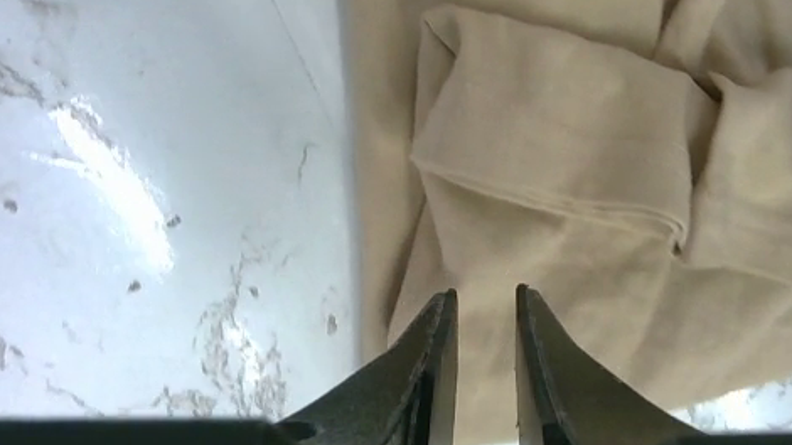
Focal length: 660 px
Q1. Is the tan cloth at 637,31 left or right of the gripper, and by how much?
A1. Just about 4.8 cm to the right.

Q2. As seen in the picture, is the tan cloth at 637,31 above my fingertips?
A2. Yes.

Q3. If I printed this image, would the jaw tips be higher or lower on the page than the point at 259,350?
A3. The jaw tips are higher in the image.

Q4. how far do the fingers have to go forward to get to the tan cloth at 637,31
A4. About 9.8 cm along the axis.

